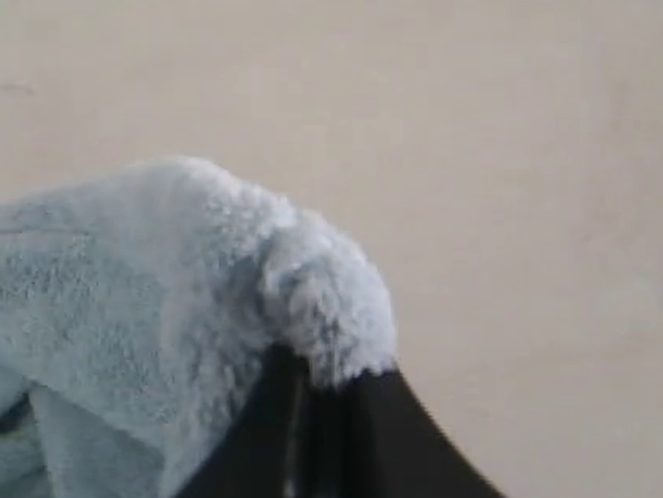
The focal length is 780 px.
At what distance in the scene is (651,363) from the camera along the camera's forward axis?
0.26 m

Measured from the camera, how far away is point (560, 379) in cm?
26.1

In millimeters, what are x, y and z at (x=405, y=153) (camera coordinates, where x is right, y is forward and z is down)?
(26, 273, -34)

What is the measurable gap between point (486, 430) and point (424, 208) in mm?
76

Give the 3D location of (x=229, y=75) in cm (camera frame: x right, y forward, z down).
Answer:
(-3.8, 28.7, -6.5)

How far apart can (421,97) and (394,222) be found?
0.148 ft

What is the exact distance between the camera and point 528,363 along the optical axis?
0.26 m

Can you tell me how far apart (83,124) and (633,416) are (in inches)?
8.71

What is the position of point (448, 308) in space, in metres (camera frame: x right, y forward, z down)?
(0.040, 0.269, 0.020)

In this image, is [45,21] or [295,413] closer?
[295,413]

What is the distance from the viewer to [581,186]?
10.26 inches

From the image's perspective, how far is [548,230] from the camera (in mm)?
263

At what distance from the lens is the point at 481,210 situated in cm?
26.8

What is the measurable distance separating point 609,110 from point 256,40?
5.00 inches

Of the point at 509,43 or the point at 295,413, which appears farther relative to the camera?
the point at 509,43

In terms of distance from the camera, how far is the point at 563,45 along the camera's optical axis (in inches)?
10.32

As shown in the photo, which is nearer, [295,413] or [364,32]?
[295,413]

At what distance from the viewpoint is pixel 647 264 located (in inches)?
10.09

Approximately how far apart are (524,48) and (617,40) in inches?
1.18

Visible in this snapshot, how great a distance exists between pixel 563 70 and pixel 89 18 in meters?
0.18

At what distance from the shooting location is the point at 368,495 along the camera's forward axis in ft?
0.26
